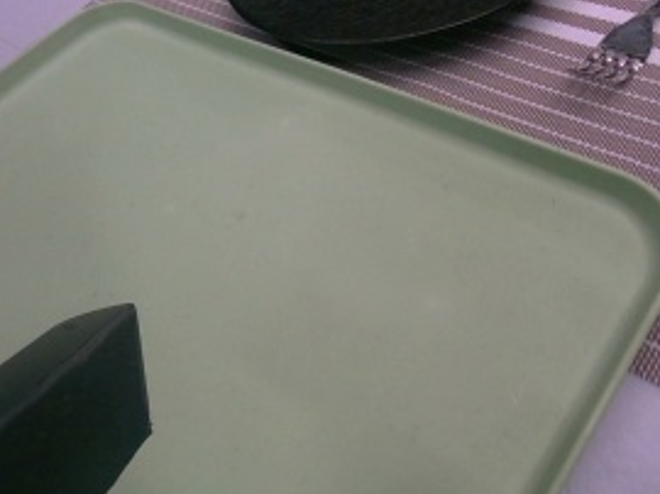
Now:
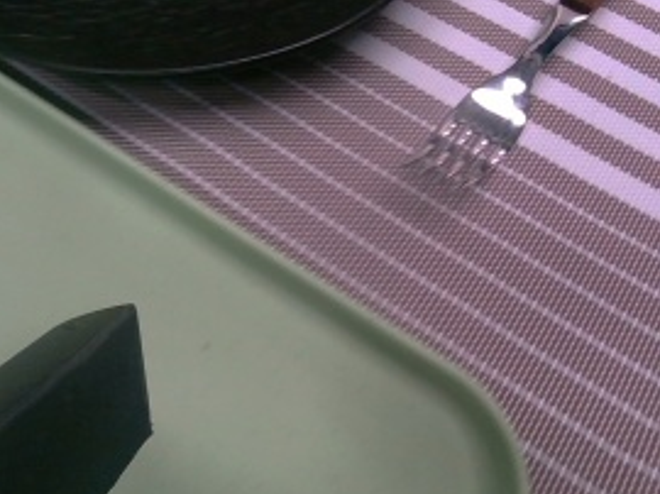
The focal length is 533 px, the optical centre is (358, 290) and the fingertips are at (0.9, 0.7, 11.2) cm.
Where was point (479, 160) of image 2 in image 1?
[625, 69]
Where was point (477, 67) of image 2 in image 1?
[609, 22]
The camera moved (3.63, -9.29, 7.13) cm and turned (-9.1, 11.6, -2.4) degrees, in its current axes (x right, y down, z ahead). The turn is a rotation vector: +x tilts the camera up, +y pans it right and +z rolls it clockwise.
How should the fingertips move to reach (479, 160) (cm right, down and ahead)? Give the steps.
Same point in image 1: (625, 69)
Lens distortion: small
Corrected for the turn = (625, 69) rotated by (9.1, -11.6, 2.4) degrees = (526, -6)
Disparity in y = -6 - 160 = -166 px
Pixels from centre = -6 - 290 = -296 px
Depth = (focal length · move down - pixels from centre · move ahead) / disparity = (533 · (-9.29) - (-296) · 7.13) / (-166) = (-4951.57 - (-2110.48)) / (-166) = -2841.09 / (-166) = 17.1 cm
Right of the camera = (x - centre x) · depth / focal length = (479 - 358) · 17.1 / 533 = 3.9 cm
Down from the camera = (y - centre y) · depth / focal length = (160 - 290) · 17.1 / 533 = -4.2 cm
From the fingertips = (right, down, depth) - fingertips = (3.9, -4.2, 17.1) - (0.9, 0.7, 11.2) = (3.0, -4.9, 5.9) cm
Between the fingers? no
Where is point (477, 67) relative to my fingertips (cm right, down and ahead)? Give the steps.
Same point in image 1: (609, 22)
Lens distortion: small
Corrected for the turn = (609, 22) rotated by (9.1, -11.6, 2.4) degrees = (516, -59)
Disparity in y = -59 - 67 = -126 px
Pixels from centre = -59 - 290 = -349 px
Depth = (focal length · move down - pixels from centre · move ahead) / disparity = (533 · (-9.29) - (-349) · 7.13) / (-126) = (-4951.57 - (-2488.37)) / (-126) = -2463.2 / (-126) = 19.5 cm
Right of the camera = (x - centre x) · depth / focal length = (477 - 358) · 19.5 / 533 = 4.4 cm
Down from the camera = (y - centre y) · depth / focal length = (67 - 290) · 19.5 / 533 = -8.2 cm
From the fingertips = (right, down, depth) - fingertips = (4.4, -8.2, 19.5) - (0.9, 0.7, 11.2) = (3.5, -8.9, 8.3) cm
Between the fingers? no
